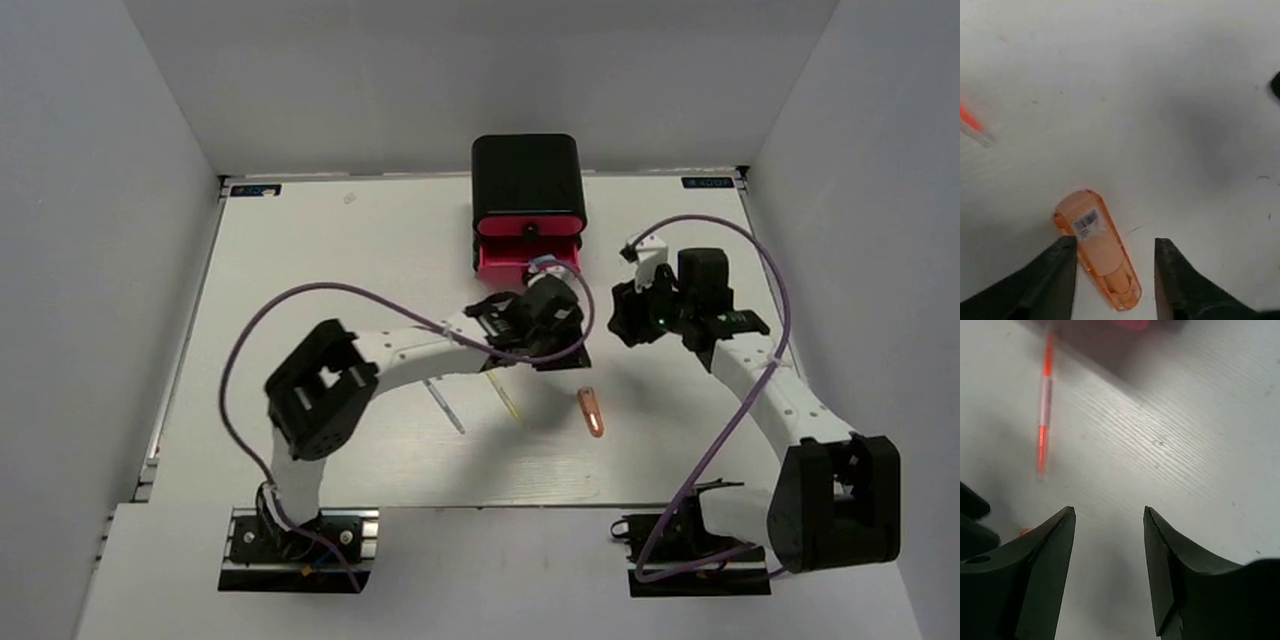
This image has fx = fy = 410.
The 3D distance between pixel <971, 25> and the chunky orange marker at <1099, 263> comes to 5.2 inches.
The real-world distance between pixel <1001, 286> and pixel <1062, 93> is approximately 4.9 inches.
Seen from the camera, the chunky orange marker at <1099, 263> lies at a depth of 8.9 inches.
